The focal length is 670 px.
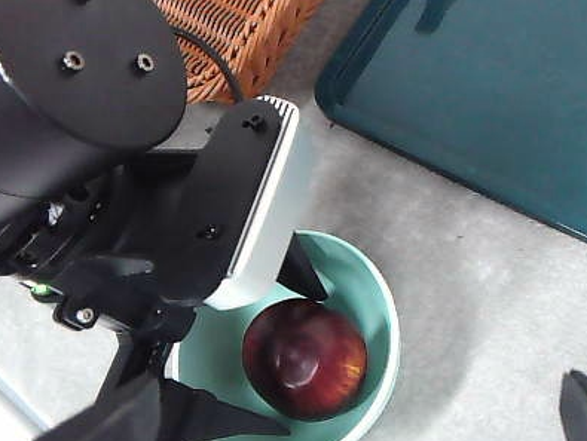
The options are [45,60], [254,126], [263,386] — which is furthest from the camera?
[263,386]

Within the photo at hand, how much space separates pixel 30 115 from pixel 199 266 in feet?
0.233

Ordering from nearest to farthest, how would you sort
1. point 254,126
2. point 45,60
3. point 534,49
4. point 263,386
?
point 45,60 < point 254,126 < point 263,386 < point 534,49

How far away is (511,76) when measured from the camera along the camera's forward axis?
0.395 m

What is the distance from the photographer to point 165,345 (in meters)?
0.303

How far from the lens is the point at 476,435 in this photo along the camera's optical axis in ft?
1.077

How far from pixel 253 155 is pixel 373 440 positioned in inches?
7.54

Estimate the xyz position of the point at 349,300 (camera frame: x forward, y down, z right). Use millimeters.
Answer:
(366, 44, 31)

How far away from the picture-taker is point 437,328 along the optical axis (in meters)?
0.358

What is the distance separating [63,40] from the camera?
0.579 ft

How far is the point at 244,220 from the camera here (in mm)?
218

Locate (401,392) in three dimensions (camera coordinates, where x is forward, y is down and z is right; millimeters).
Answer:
(353, 92, 58)

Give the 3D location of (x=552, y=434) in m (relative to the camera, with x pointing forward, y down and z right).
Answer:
(0.315, 0.104, 0.125)

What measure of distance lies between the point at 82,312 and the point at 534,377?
21.5cm

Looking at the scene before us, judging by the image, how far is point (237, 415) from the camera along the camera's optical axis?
1.046 ft

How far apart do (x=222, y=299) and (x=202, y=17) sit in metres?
0.344

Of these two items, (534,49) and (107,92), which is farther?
(534,49)

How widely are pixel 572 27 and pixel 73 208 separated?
1.012 feet

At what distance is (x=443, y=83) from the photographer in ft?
1.353

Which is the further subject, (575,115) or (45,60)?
(575,115)

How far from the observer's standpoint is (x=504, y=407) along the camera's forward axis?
0.328 m

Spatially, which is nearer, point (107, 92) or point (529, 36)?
point (107, 92)

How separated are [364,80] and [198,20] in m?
0.148
